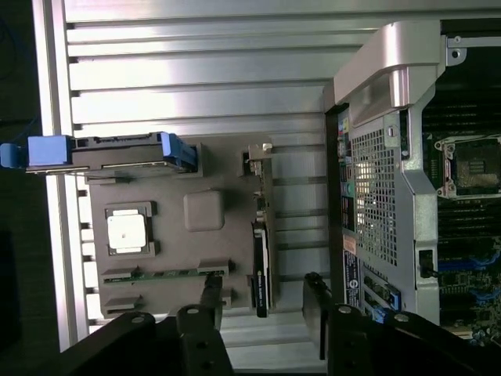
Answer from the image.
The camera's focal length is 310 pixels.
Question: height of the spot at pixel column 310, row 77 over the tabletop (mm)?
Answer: 0

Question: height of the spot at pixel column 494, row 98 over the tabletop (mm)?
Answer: 21

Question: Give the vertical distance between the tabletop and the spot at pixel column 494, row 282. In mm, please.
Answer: 19

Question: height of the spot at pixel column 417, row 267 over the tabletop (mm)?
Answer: 167

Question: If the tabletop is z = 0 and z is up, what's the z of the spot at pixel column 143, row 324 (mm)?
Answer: 279

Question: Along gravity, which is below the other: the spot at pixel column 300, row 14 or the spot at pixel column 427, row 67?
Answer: spot at pixel column 300, row 14

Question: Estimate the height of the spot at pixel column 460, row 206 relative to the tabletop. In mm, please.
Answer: 20

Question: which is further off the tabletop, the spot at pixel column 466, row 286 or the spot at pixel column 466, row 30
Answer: spot at pixel column 466, row 30

